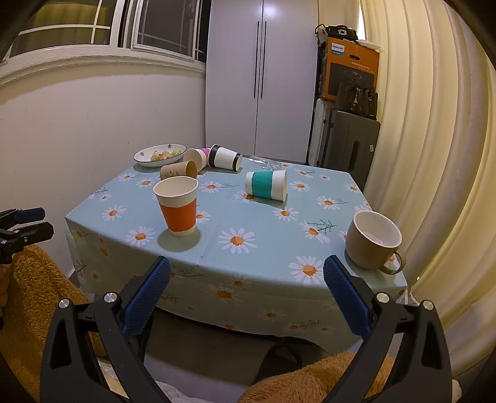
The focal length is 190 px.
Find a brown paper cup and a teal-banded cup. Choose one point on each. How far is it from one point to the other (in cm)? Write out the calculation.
Brown paper cup: pixel (179, 169), depth ≈ 45.7 cm
Teal-banded cup: pixel (266, 185), depth ≈ 42.4 cm
Offset in the image plane ≈ 21.9 cm
Depth offset = 45.7 − 42.4 = 3.3 cm
Total distance = √(offset in the image plane² + depth offset²) = √(21.9² + 3.3²) = 22.1 cm
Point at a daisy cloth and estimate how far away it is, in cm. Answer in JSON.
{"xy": [248, 217], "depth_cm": 39.4}
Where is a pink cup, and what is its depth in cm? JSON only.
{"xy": [198, 157], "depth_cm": 54.2}
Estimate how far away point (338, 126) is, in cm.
108.2
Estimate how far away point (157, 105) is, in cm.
102.1
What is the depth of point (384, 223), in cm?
29.0
